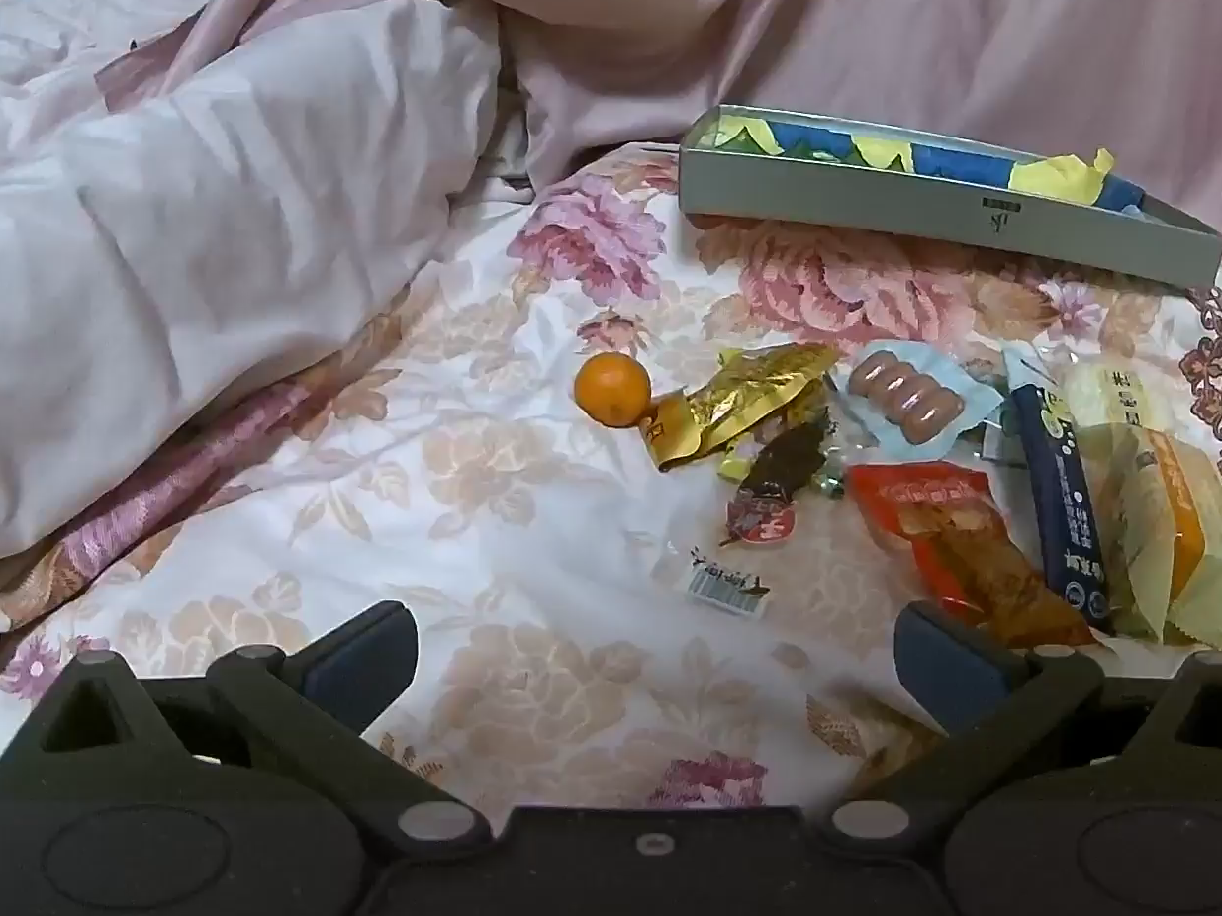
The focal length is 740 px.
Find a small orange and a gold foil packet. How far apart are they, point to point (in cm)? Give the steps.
Small orange: at (611, 385), depth: about 34.3 cm
Gold foil packet: at (688, 424), depth: about 33.3 cm
Difference across the image: about 4.0 cm
Depth difference = 34.3 - 33.3 = 1.0 cm
Total distance = sqrt(difference across the image^2 + depth difference^2) = sqrt(4.0^2 + 1.0^2) = 4.1 cm
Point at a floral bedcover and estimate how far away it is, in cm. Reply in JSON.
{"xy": [429, 469], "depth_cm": 30.6}
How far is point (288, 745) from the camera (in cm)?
6.7
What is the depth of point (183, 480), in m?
0.28
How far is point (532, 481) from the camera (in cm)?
30.0
